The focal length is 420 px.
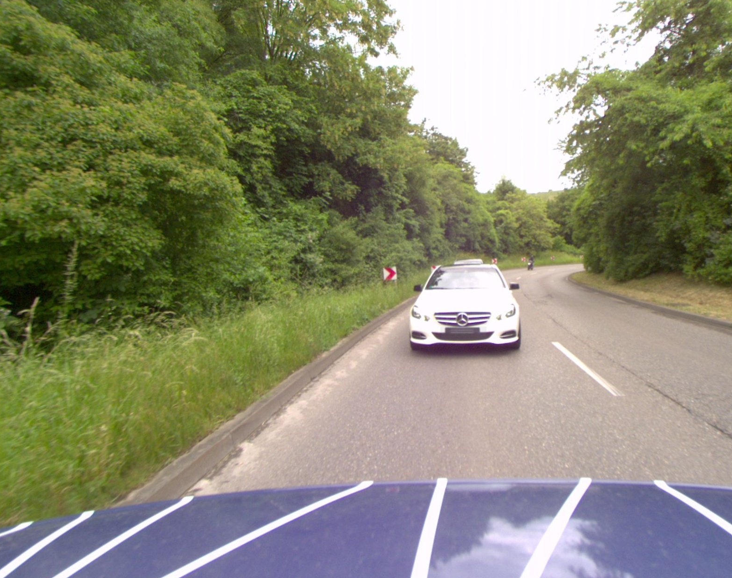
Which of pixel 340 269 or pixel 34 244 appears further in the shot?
pixel 340 269

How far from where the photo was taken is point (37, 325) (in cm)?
612

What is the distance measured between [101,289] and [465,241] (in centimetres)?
4135

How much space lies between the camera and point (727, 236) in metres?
11.0

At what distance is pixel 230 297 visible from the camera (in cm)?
993

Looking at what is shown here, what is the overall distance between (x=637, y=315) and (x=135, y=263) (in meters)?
11.5

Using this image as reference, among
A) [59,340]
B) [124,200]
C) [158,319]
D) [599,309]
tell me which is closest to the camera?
[124,200]

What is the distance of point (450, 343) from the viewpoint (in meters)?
6.44

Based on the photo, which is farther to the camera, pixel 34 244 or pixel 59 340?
pixel 59 340

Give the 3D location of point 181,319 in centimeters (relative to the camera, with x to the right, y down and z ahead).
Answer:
(-316, 53, 839)

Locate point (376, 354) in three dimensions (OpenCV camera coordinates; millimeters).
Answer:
(284, 1177, 7869)

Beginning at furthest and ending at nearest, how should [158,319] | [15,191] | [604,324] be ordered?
1. [604,324]
2. [158,319]
3. [15,191]

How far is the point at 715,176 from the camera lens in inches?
414

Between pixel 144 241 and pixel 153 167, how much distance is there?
0.96 meters

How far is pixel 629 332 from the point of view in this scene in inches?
324

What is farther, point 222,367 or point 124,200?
point 124,200

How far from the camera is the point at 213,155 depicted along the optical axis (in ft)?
22.1

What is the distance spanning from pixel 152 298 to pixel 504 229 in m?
45.7

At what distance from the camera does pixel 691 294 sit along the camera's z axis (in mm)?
11871

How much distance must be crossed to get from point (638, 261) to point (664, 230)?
203 inches

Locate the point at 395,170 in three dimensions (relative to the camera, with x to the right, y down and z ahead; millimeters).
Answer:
(1458, -5259, 18668)

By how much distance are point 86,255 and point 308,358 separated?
113 inches

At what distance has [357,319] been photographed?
30.8 ft
